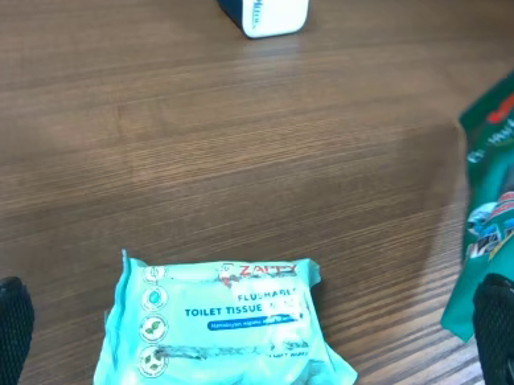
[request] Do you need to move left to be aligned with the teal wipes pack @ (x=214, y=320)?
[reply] yes
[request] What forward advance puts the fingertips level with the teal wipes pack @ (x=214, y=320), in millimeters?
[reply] 87
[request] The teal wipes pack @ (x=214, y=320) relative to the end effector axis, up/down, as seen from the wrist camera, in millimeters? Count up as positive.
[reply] -104
